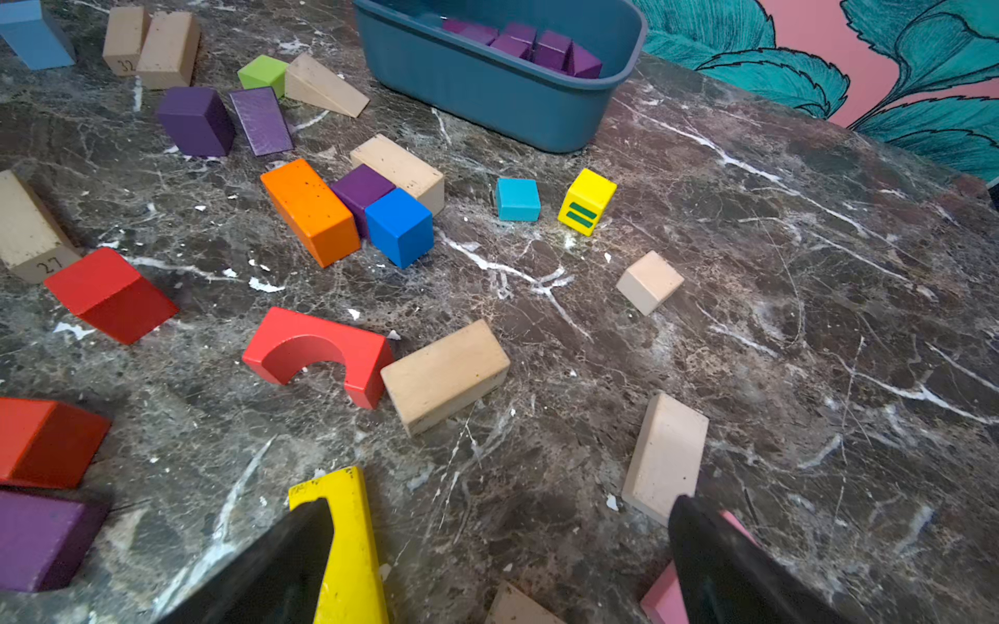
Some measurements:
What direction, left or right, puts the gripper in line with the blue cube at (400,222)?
Left!
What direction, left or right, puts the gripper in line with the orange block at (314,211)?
Left!
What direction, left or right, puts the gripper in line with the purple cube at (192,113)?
Left!
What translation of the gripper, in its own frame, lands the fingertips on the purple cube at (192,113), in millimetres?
The fingertips will meet the purple cube at (192,113) after a gripper-frame move of 207 millimetres to the left, 100 millimetres up and 206 millimetres forward.
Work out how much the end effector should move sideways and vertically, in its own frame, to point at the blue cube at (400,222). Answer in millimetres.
In the gripper's frame, pointing the fingers straight at the blue cube at (400,222) calls for a shift of 60 millimetres to the left and 43 millimetres up.
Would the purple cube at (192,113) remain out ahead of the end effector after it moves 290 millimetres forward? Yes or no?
no
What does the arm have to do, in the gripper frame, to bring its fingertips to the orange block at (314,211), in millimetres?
The gripper should go 111 millimetres to the left, 49 millimetres up and 154 millimetres forward.
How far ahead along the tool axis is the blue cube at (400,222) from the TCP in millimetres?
The blue cube at (400,222): 155 millimetres.
